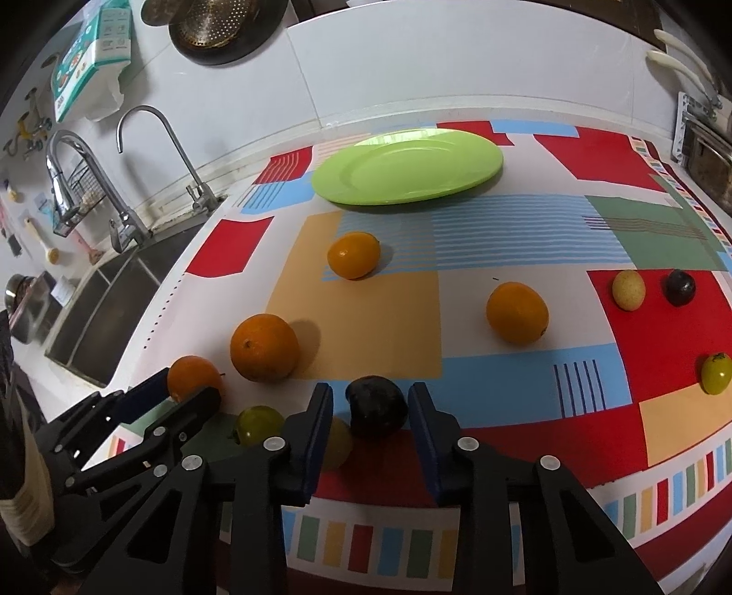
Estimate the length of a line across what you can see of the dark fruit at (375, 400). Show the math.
Actual size ≈ 2.9 cm
Edges: (372, 375), (382, 438)
Size in pixels = √((382 − 372)² + (438 − 375)²) = 64 px
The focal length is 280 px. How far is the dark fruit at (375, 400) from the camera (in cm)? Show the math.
Distance = focal length × actual size ÷ size in pixels = 280 × 2.9 ÷ 64 = 12.7 cm
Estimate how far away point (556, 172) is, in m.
0.240
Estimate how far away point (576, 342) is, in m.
0.130
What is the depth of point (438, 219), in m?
0.223
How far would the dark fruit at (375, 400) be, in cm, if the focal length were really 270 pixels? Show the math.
Distance = focal length × actual size ÷ size in pixels = 270 × 2.9 ÷ 64 = 12.2 cm
